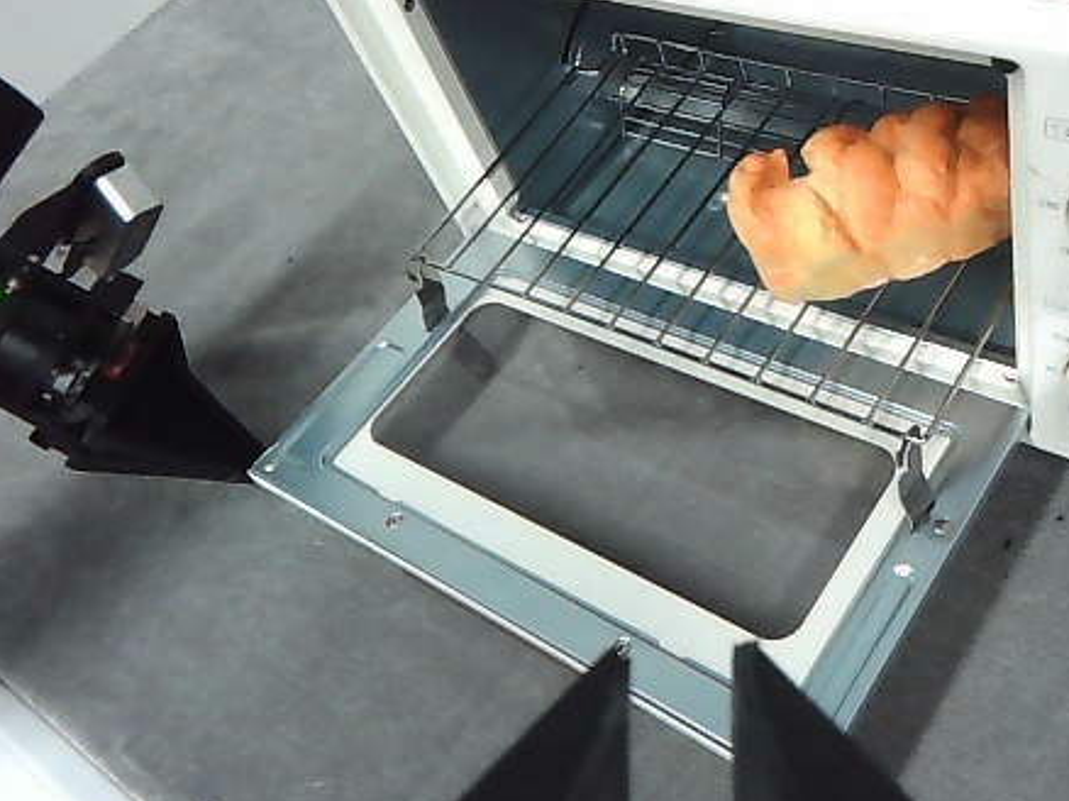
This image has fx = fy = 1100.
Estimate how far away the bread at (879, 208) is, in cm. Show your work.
True size ≈ 5.8 cm
Edges: (858, 125), (899, 281)
Size in pixels = √((899 − 858)² + (281 − 125)²) = 161 px
Distance from the camera = focal length × true size ÷ size in pixels = 1100 × 5.8 ÷ 161 = 39.6 cm
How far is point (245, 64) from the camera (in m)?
0.778
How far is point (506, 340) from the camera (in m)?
0.555
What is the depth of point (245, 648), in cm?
48.2
